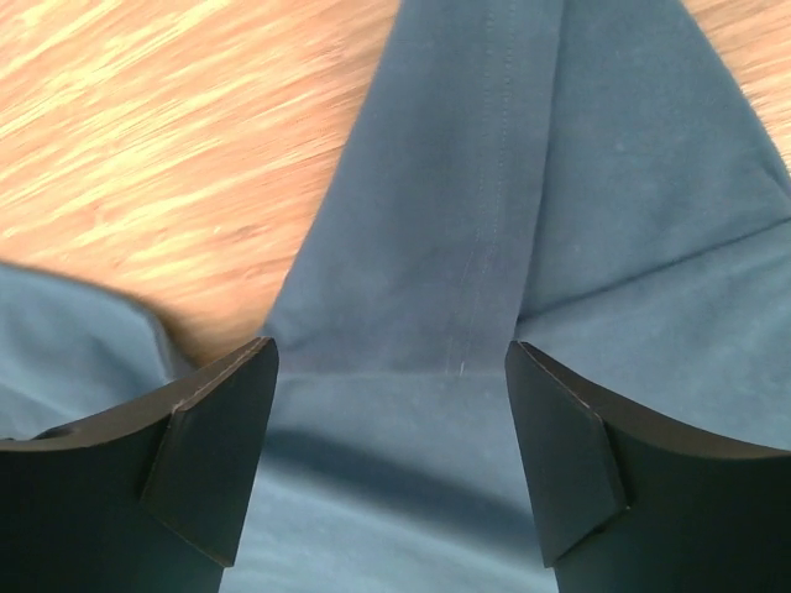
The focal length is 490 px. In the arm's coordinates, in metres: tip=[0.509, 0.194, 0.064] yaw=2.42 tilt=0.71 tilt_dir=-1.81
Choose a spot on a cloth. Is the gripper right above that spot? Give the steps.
Cloth: pixel (561, 182)
Spot straight below the gripper: (431, 315)
Error right in the image ≈ 0.044 m
Error up in the image ≈ 0.051 m
Image right, in the arm's axes = (cos(yaw), sin(yaw)) = (cos(2.42), sin(2.42)) = (-0.751, 0.661)
Image up, in the arm's axes = (-sin(yaw), cos(yaw)) = (-0.661, -0.751)
Move = error right × image right + error up × image up = 0.044 × (-0.751, 0.661) + 0.051 × (-0.661, -0.751) = (-0.067, -0.009) m
New position = tip + move = (0.509, 0.194) + (-0.067, -0.009) = (0.442, 0.185) m
Length of the move = √((-0.067)² + (-0.009)²) = 0.068 m
Lined up (within 0.02 m)? 0.068 ≥ 0.02, so no
